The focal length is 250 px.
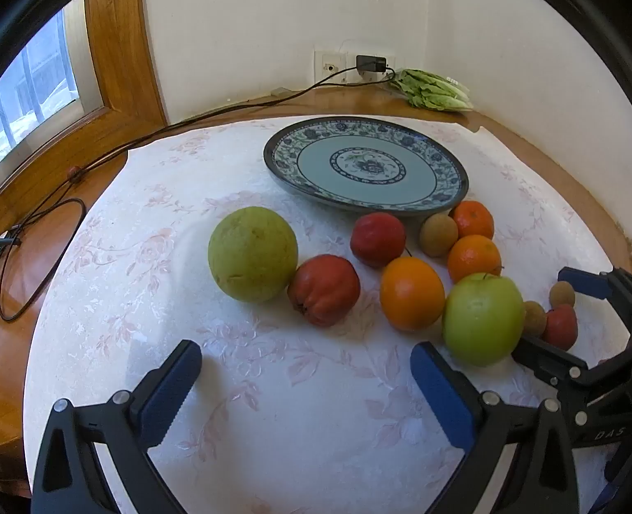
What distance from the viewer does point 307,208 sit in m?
0.176

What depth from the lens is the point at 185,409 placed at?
0.087m

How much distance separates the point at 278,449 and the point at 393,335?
0.075 meters

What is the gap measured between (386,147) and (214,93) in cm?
36.5

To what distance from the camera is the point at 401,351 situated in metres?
0.110

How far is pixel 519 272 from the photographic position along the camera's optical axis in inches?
5.74

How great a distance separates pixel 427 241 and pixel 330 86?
534mm

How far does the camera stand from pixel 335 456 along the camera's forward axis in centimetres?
7.8

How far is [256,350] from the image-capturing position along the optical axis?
4.31 inches

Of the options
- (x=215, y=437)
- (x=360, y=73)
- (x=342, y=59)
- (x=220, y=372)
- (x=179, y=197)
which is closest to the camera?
(x=215, y=437)

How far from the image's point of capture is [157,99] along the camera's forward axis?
314mm

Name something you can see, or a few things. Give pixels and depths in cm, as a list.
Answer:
- green apple [483, 318]: 8.5 cm
- large green pear [253, 254]: 10.1 cm

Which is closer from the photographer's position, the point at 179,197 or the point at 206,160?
the point at 179,197

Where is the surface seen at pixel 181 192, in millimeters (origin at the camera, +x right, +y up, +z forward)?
(-117, 59, 195)

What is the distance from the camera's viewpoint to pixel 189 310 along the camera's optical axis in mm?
122

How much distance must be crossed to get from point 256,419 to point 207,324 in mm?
54

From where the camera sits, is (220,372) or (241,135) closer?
(220,372)

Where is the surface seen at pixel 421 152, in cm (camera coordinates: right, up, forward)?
(11.0, 11.0, 23.1)
